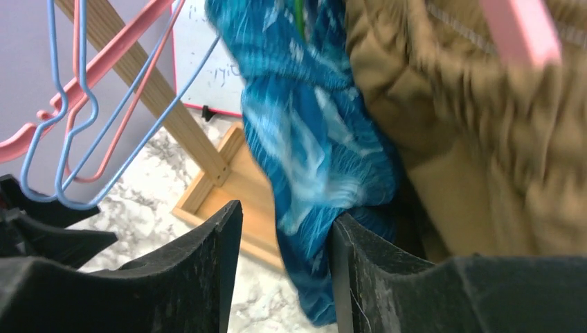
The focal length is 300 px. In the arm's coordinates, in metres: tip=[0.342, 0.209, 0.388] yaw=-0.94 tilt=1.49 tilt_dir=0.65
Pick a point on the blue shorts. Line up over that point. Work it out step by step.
Blue shorts: at (311, 125)
Going straight down, the gripper lands at: (284, 206)
Offset right in the image ≈ 0.022 m
Offset up in the image ≈ 0.018 m
Image right, in the arm's axes = (cos(yaw), sin(yaw)) = (cos(-0.94), sin(-0.94)) = (0.590, -0.808)
Image up, in the arm's axes = (-sin(yaw), cos(yaw)) = (0.808, 0.590)
Move = offset right * image right + offset up * image up = 0.022 * (0.590, -0.808) + 0.018 * (0.808, 0.590) = (0.028, -0.007) m
New position = tip + move = (0.342, 0.209) + (0.028, -0.007) = (0.370, 0.202) m
Distance to move = sqrt(0.028^2 + (-0.007)^2) = 0.029 m
Lined up already (within 0.02 m)? 0.029 >= 0.02, so no
